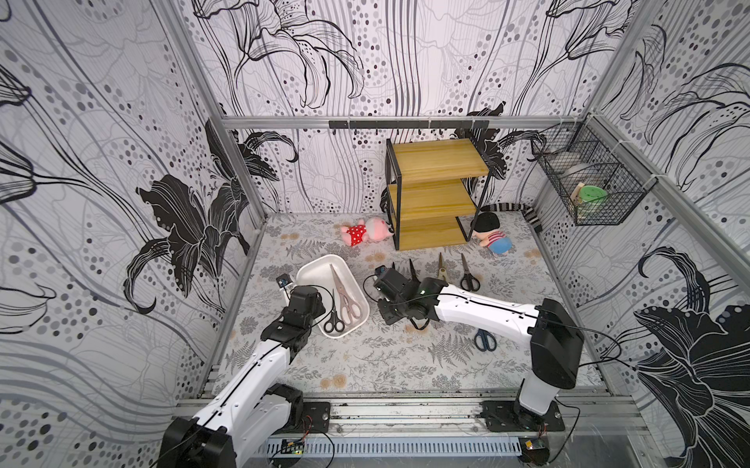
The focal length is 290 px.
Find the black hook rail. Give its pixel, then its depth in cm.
(332, 124), 92.0 cm
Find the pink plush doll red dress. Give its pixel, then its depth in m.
(374, 229), 1.096 m
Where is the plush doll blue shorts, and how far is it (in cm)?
(486, 225), 108.8 cm
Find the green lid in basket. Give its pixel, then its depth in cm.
(587, 193), 81.2 cm
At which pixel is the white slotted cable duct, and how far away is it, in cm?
(341, 446), 71.9 cm
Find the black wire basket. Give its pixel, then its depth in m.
(602, 179), 0.901 m
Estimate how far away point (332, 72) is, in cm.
83.8
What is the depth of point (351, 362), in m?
0.850
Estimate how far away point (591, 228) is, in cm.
94.0
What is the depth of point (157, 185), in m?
0.695
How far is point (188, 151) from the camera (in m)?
0.803
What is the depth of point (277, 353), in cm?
54.9
